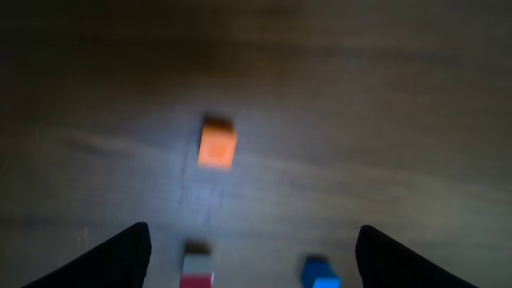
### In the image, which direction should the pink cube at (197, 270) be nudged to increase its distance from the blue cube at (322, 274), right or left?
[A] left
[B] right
[A]

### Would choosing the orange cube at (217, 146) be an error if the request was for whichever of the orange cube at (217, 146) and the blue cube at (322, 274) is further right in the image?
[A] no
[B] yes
[B]

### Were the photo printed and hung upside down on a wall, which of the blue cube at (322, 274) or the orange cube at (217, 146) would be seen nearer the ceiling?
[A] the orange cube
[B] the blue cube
[B]

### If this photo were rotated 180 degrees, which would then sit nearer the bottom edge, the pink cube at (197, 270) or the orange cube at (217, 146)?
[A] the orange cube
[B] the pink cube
[A]

